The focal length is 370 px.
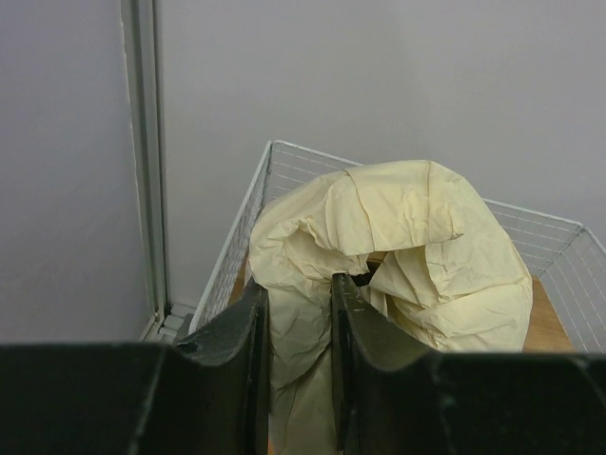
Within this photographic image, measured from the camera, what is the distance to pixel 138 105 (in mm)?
455

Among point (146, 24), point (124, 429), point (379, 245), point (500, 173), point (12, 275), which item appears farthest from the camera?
point (500, 173)

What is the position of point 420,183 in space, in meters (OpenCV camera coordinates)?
(0.040, -0.015, 0.126)

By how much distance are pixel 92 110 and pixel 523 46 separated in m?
0.447

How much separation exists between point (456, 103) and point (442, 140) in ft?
0.153

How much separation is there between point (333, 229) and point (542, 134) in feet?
1.381

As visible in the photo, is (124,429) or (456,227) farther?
(456,227)

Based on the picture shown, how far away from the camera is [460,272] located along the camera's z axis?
0.128m

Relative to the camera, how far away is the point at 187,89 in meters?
0.459

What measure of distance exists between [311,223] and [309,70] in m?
0.350

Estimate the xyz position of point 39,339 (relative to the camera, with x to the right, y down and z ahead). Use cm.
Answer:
(-28.5, 12.1, 40.2)

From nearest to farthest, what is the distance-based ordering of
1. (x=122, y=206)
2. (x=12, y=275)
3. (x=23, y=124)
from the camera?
(x=23, y=124) → (x=12, y=275) → (x=122, y=206)

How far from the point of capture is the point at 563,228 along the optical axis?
1.143 feet

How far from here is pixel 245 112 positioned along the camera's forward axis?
46.6 centimetres

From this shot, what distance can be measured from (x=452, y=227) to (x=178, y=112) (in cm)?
44.4

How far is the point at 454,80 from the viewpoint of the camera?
40.3 cm

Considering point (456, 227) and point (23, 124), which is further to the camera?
point (23, 124)

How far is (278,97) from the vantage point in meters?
0.447

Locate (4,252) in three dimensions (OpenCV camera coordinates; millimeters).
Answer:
(-256, 22, 320)

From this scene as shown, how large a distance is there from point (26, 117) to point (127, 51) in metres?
0.154

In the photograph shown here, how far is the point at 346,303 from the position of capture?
0.102 m

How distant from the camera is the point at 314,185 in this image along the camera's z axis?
5.18 inches

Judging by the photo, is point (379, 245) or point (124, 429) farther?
point (379, 245)
